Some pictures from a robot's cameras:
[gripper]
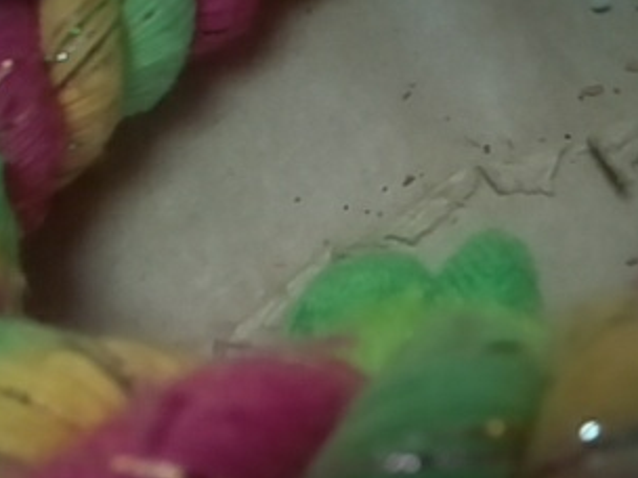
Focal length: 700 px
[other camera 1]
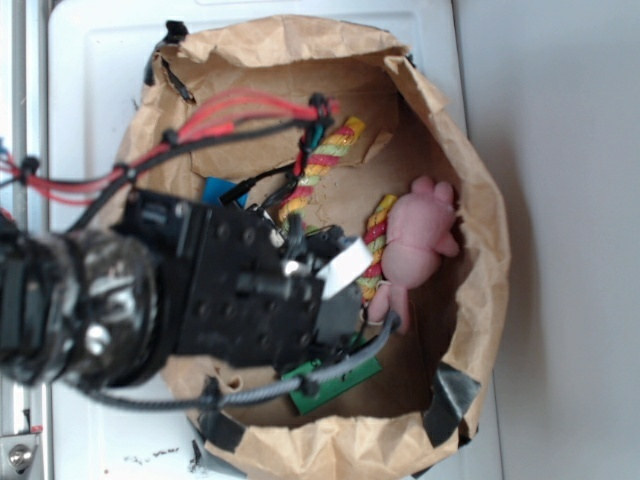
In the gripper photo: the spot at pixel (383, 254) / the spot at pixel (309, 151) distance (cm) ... 1.5
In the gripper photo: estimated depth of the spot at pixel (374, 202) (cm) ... 8.3
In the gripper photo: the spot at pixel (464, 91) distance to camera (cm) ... 8.7
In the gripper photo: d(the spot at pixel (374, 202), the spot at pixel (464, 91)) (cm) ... 1.8
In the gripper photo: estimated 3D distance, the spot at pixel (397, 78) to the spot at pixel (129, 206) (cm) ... 3.6
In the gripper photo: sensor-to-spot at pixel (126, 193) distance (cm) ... 8.3
